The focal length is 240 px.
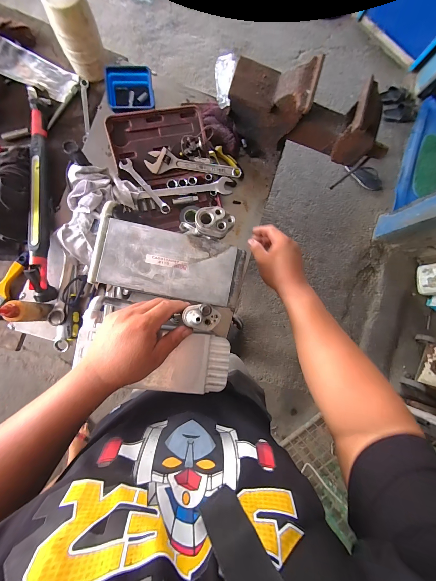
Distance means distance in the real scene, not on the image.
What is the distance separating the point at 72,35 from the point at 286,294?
2.450 ft

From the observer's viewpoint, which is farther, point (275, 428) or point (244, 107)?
point (275, 428)

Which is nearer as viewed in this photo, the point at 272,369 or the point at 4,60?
the point at 4,60

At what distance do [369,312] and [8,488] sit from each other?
5.604 feet

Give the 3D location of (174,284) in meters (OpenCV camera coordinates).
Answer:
(-0.067, -0.009, 0.372)

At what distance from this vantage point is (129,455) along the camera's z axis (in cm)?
25.8

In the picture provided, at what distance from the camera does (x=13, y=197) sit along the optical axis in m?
0.55

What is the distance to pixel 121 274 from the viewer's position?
1.199ft

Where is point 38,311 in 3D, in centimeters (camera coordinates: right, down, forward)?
(-38.9, 4.6, 52.0)

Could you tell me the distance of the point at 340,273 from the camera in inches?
57.93

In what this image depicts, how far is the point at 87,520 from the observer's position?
178 millimetres

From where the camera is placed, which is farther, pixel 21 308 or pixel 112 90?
pixel 112 90

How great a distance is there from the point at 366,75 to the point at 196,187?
161.6cm

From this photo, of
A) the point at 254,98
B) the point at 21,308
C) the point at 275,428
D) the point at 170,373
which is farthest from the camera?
the point at 275,428

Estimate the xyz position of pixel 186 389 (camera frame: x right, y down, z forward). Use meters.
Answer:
(-0.048, 0.150, 0.364)

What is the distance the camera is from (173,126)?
0.60m

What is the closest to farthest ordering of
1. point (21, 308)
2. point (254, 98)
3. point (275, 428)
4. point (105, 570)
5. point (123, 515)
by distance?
point (105, 570), point (123, 515), point (21, 308), point (254, 98), point (275, 428)

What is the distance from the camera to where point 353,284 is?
1488 millimetres

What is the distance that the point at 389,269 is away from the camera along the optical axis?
147.5 centimetres

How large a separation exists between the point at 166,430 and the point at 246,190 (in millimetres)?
593

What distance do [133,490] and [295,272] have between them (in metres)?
0.36

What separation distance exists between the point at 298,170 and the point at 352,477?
1.54 m

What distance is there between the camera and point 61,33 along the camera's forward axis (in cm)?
54.5
